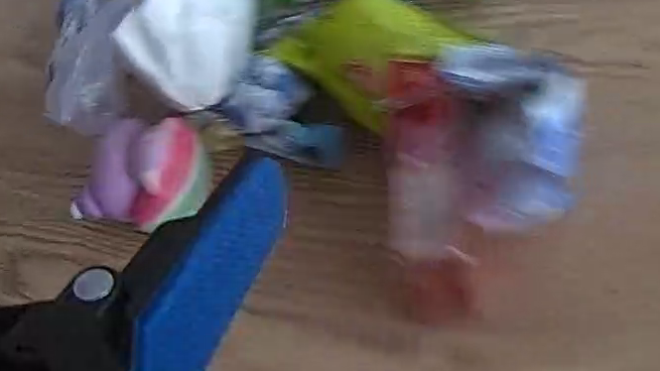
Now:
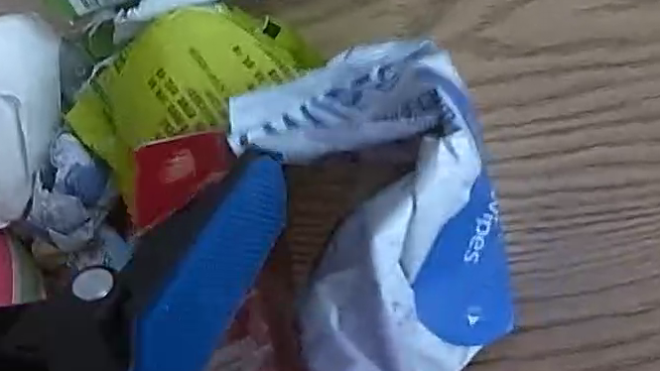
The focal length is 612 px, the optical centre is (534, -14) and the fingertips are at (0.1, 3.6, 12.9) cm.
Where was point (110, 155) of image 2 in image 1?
[310, 71]
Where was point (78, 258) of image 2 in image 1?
[261, 139]
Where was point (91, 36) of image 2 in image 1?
out of view
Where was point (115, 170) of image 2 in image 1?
[315, 80]
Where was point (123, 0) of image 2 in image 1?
out of view
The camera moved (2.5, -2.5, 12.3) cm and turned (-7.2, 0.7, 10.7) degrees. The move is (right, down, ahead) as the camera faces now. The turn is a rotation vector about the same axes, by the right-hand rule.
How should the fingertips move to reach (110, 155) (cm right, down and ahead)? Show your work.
Match in image 1: (310, 71)
Lens distortion: too large to triangulate
Depth by eye ~ 14.7 cm
Right of the camera ~ -12.8 cm
Down from the camera ~ 5.1 cm
From the fingertips = (right, down, depth) - fingertips = (-12.8, 5.1, 14.7) - (0.1, 3.6, 12.9) = (-12.9, 1.5, 1.8) cm
Would the fingertips close on that exact spot? no
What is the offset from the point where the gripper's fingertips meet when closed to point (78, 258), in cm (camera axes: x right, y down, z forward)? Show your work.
Match in image 1: (261, 139)
Lens distortion: too large to triangulate
Depth by eye ~ 13.6 cm
Right of the camera ~ -14.2 cm
Down from the camera ~ 8.5 cm
From the fingertips = (right, down, depth) - fingertips = (-14.2, 8.5, 13.6) - (0.1, 3.6, 12.9) = (-14.3, 4.9, 0.7) cm
Would the fingertips close on that exact spot? no
